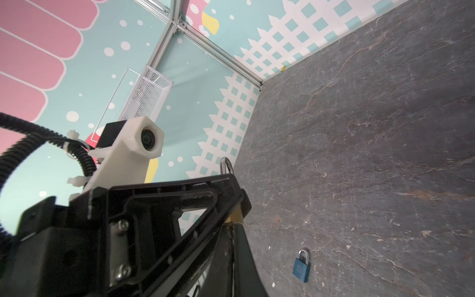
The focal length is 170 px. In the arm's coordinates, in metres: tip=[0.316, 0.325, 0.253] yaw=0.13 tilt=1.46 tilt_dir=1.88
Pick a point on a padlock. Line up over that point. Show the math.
Padlock: pixel (300, 266)
Where the gripper would land: (231, 237)
Error right in the image ≈ -0.132 m (measured in the arm's xy plane; from this camera angle, the point appears right of the landing spot)
Error up in the image ≈ 0.054 m (measured in the arm's xy plane; from this camera angle, the point appears below the landing spot)
Image right, in the arm's axes = (cos(yaw), sin(yaw)) = (cos(0.13), sin(0.13)) = (0.992, 0.130)
Image up, in the arm's axes = (-sin(yaw), cos(yaw)) = (-0.130, 0.992)
Move = error right * image right + error up * image up = -0.132 * (0.992, 0.130) + 0.054 * (-0.130, 0.992) = (-0.138, 0.036) m
New position = tip + move = (0.316, 0.325) + (-0.138, 0.036) = (0.178, 0.361) m
Distance to move = sqrt((-0.138)^2 + 0.036^2) = 0.143 m
Lined up before the move (within 0.02 m)? 0.143 >= 0.02, so no
